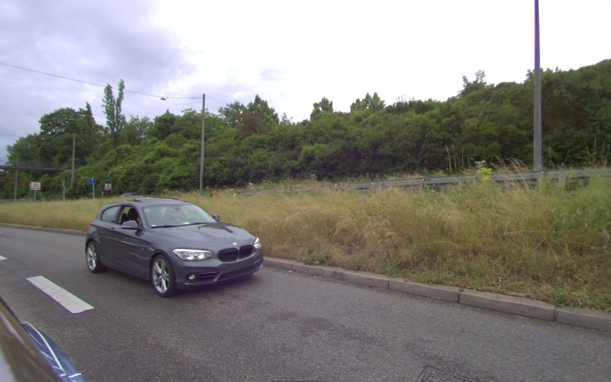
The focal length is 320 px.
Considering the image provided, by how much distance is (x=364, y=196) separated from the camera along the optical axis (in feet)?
28.7

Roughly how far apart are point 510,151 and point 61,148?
83368mm

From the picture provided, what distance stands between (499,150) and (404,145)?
5972 millimetres

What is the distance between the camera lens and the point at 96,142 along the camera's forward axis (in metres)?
77.4

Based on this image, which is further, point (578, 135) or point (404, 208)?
point (578, 135)

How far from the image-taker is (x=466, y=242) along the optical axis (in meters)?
5.28

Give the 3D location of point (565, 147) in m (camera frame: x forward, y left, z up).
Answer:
(17.88, -14.89, 2.34)

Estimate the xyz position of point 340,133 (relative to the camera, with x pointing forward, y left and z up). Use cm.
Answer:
(3096, -392, 538)

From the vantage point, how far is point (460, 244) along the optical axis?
5230mm

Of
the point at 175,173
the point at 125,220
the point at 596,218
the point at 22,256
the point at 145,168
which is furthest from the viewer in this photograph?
the point at 145,168

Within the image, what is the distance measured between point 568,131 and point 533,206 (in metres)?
16.1

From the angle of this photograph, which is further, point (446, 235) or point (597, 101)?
point (597, 101)

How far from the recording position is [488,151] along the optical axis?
64.7ft

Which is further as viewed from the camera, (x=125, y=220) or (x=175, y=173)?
(x=175, y=173)

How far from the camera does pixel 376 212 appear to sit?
284 inches

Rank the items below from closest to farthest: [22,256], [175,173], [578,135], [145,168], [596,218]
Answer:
[596,218]
[22,256]
[578,135]
[175,173]
[145,168]

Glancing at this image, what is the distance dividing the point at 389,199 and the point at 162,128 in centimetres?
7092

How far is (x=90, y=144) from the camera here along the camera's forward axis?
72.6m

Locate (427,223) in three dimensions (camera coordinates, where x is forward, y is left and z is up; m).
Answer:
(6.27, -2.50, -0.65)

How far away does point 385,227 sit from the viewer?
6.64 metres

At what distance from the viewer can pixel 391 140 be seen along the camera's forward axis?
80.9ft

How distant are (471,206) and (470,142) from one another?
17188mm

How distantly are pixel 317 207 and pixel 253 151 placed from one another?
28730 mm
